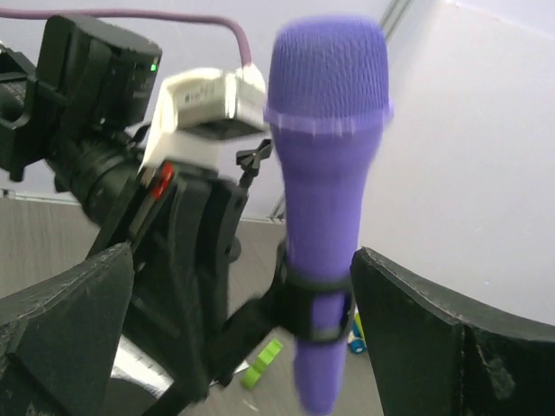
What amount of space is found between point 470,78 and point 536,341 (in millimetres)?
770

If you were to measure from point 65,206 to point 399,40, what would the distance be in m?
0.751

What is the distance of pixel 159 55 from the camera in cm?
24.4

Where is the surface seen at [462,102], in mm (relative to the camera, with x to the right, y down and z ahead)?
(334, -192, 729)

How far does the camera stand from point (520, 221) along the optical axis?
0.634 metres

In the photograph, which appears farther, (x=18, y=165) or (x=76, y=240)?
(x=76, y=240)

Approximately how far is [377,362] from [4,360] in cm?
10.1

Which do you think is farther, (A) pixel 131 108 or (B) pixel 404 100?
(B) pixel 404 100

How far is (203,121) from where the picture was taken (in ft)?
0.680

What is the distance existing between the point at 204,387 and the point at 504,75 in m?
0.703

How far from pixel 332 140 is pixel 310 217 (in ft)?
0.121

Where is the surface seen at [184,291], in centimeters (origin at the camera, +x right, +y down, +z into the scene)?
(-5.2, 4.7, 21.4)

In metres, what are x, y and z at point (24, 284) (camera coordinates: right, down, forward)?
(-0.351, 0.107, 0.513)

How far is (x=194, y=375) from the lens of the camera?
211 millimetres

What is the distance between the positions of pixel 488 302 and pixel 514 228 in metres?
0.125

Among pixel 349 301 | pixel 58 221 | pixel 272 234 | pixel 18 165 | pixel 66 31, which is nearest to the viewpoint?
pixel 349 301

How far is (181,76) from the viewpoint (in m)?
0.210

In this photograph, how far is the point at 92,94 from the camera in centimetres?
23.3

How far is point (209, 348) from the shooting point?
219 mm

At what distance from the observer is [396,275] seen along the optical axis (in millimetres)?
112

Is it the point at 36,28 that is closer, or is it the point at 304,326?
the point at 304,326

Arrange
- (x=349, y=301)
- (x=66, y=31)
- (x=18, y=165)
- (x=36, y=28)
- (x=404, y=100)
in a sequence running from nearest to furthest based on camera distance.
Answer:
(x=349, y=301) < (x=66, y=31) < (x=18, y=165) < (x=36, y=28) < (x=404, y=100)

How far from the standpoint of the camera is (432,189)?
0.754 m
